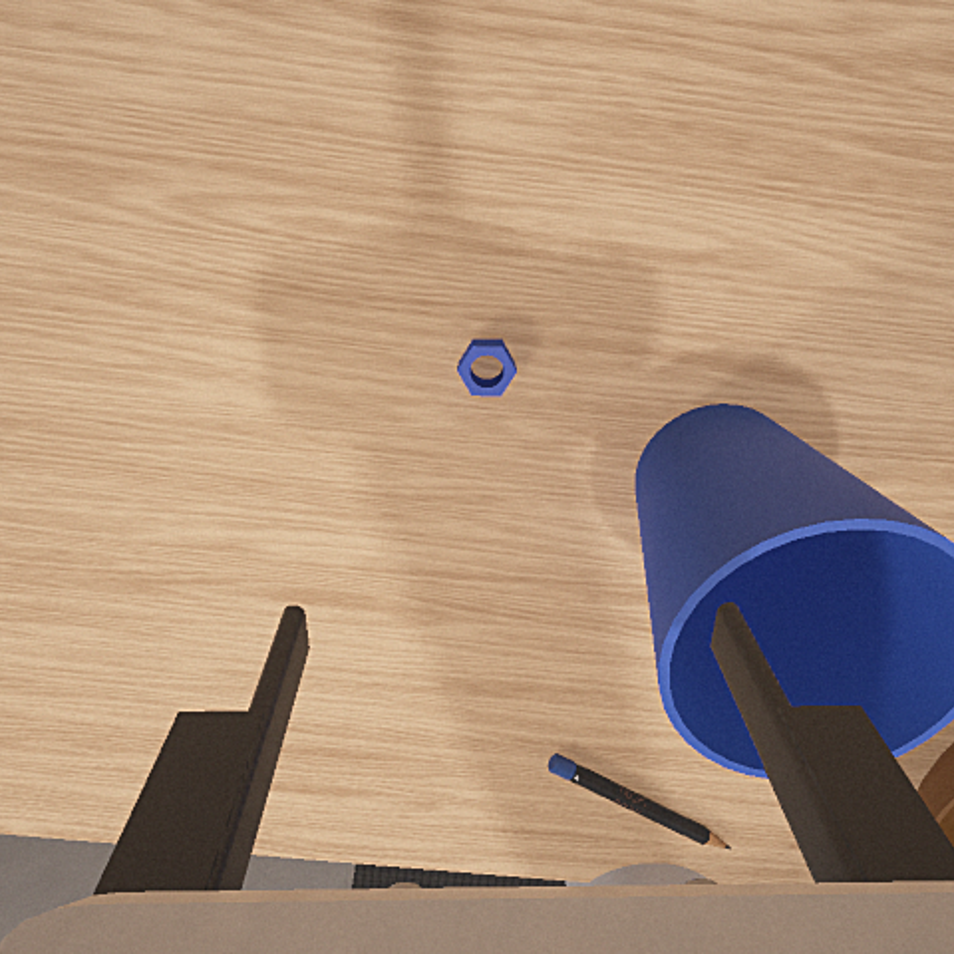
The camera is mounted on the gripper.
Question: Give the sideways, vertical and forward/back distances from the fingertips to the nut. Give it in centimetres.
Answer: left by 0.3 cm, up by 0.7 cm, forward by 13.6 cm

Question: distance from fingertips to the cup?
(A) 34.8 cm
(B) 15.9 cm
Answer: (B)

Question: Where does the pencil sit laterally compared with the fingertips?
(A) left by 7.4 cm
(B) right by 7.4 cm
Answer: (B)

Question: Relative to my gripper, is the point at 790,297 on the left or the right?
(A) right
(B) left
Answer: (A)

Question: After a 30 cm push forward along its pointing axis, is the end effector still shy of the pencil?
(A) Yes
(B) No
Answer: (B)

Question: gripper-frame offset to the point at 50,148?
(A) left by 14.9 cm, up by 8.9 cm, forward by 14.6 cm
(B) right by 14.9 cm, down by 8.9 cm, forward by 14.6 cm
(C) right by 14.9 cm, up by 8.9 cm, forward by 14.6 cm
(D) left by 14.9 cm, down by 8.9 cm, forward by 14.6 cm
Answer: (A)

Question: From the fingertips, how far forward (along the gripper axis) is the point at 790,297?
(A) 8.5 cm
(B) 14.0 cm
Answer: (B)

